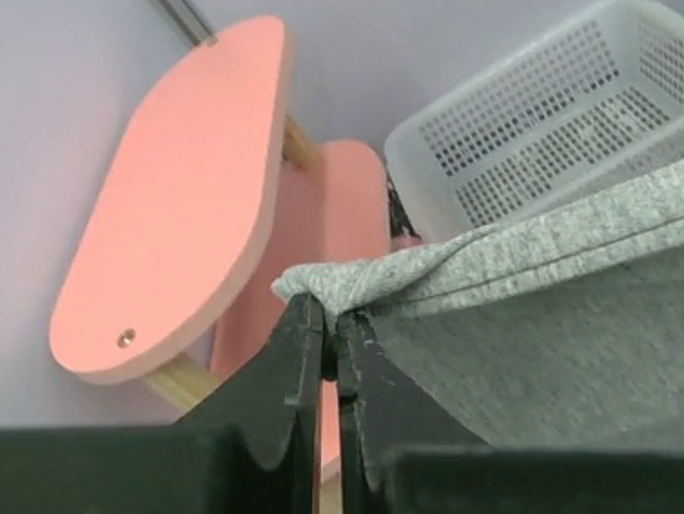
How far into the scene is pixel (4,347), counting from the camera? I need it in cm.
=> 45 cm.
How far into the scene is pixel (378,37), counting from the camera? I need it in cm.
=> 86 cm.
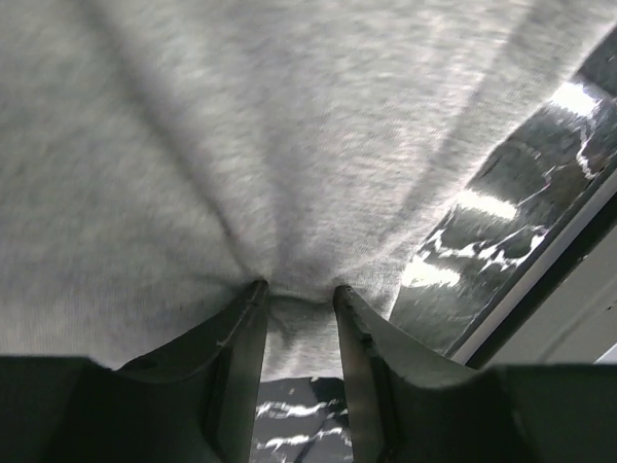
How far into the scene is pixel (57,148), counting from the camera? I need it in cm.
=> 11 cm.
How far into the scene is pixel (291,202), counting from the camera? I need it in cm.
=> 14 cm.
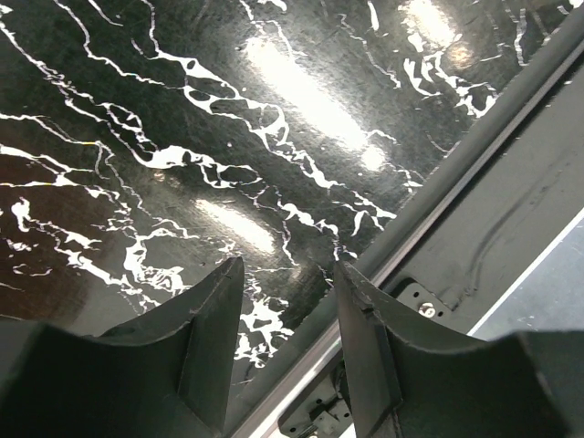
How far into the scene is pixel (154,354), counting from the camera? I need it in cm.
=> 6 cm.
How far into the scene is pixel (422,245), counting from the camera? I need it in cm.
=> 33 cm.
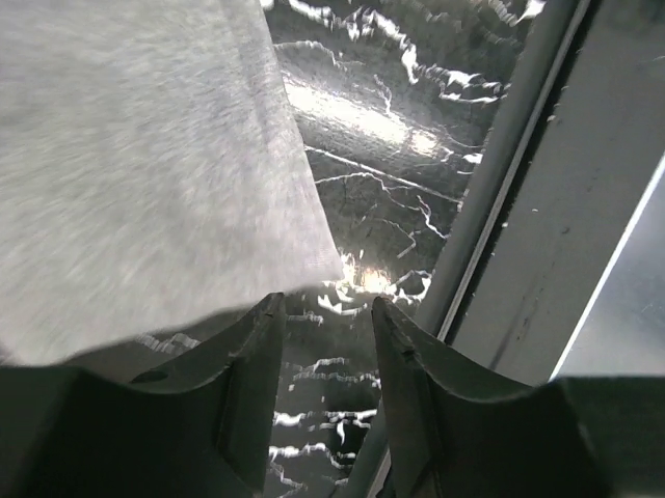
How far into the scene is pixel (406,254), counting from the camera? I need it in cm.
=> 31 cm.
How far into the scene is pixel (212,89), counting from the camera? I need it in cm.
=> 23 cm.
